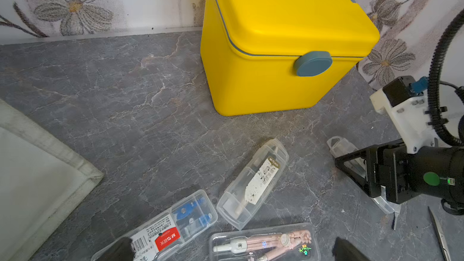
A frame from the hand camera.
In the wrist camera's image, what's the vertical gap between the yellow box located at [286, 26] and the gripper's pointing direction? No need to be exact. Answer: Up 9 centimeters
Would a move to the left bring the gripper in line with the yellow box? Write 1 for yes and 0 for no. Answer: 0
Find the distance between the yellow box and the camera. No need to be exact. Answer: Approx. 20 centimeters
